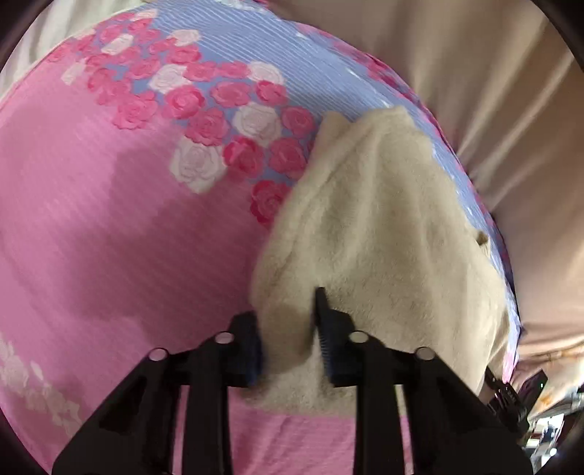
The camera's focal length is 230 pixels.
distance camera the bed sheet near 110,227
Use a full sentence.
The bed sheet near 110,227 lies at roughly 90 mm from the camera.

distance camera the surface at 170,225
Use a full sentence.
The surface at 170,225 lies at roughly 107 mm from the camera.

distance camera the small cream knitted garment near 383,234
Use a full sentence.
The small cream knitted garment near 383,234 lies at roughly 141 mm from the camera.

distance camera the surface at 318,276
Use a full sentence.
The surface at 318,276 lies at roughly 118 mm from the camera.

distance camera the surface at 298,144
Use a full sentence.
The surface at 298,144 lies at roughly 157 mm from the camera.

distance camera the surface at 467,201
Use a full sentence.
The surface at 467,201 lies at roughly 308 mm from the camera.

